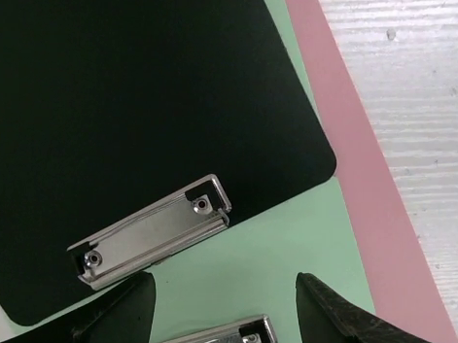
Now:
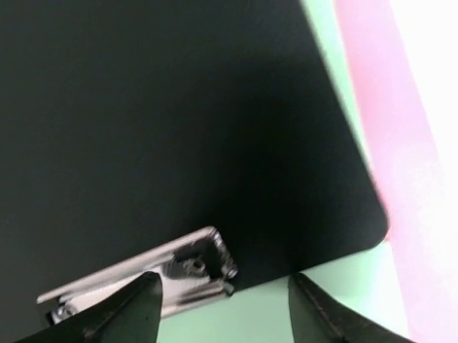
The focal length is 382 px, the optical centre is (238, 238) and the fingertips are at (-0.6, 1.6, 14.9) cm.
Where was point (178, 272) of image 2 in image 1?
[187, 211]
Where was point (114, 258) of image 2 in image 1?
[137, 205]
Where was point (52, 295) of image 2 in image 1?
[81, 243]
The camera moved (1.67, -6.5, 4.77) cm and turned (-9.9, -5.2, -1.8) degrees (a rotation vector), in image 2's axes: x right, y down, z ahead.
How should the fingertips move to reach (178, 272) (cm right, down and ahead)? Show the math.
Same point in image 1: (187, 211)
Lens distortion: small
With the camera's turn undone = (187, 211) rotated by (9.9, 5.2, 1.8) degrees = (223, 143)
Disparity in y = 143 − 272 = -129 px
Pixels from centre = 143 − 238 = -95 px
Depth = (focal length × move down − pixels from centre × move ahead) / disparity = (382 × (-6.5) − (-95) × 4.77) / (-129) = (-2483 − (-453.15)) / (-129) = -2029.85 / (-129) = 15.7 cm
Right of the camera = (x − centre x) × depth / focal length = (178 − 238) × 15.7 / 382 = -2.5 cm
Down from the camera = (y − centre y) × depth / focal length = (272 − 238) × 15.7 / 382 = 1.4 cm
From the fingertips = (right, down, depth) − fingertips = (-2.5, 1.4, 15.7) − (-0.6, 1.6, 14.9) = (-1.9, -0.2, 0.8) cm
Between the fingers? maybe
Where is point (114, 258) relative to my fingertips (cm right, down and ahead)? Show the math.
Same point in image 1: (137, 205)
Lens distortion: small
With the camera's turn undone = (137, 205) rotated by (9.9, 5.2, 1.8) degrees = (173, 135)
Disparity in y = 135 − 258 = -123 px
Pixels from centre = 135 − 238 = -103 px
Depth = (focal length × move down − pixels from centre × move ahead) / disparity = (382 × (-6.5) − (-103) × 4.77) / (-123) = (-2483 − (-491.31)) / (-123) = -1991.69 / (-123) = 16.2 cm
Right of the camera = (x − centre x) × depth / focal length = (114 − 238) × 16.2 / 382 = -5.3 cm
Down from the camera = (y − centre y) × depth / focal length = (258 − 238) × 16.2 / 382 = 0.8 cm
From the fingertips = (right, down, depth) − fingertips = (-5.3, 0.8, 16.2) − (-0.6, 1.6, 14.9) = (-4.7, -0.8, 1.3) cm
Between the fingers? maybe
